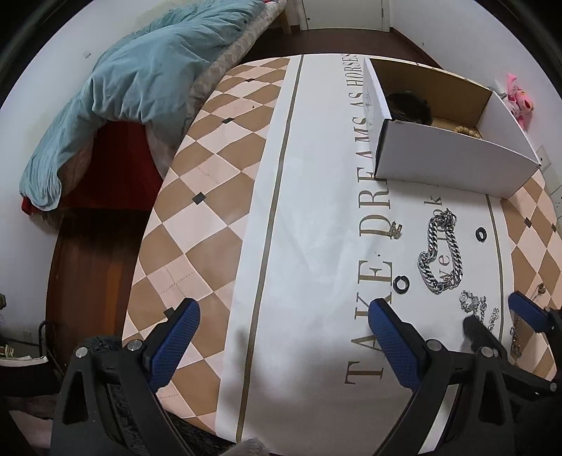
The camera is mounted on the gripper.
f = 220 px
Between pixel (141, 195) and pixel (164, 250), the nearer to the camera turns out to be pixel (164, 250).
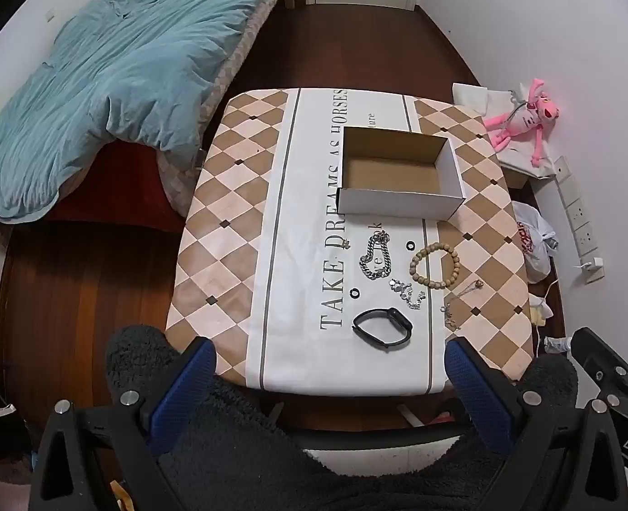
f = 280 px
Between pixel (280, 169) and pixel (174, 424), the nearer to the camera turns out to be pixel (174, 424).
